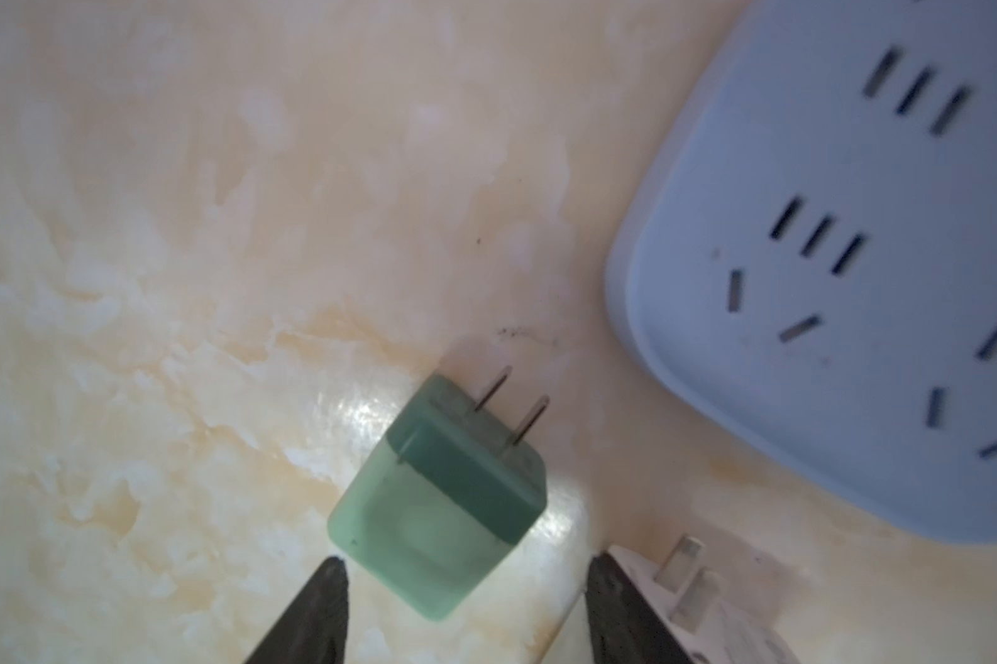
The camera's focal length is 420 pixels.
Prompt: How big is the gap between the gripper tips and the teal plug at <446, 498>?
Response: 17 millimeters

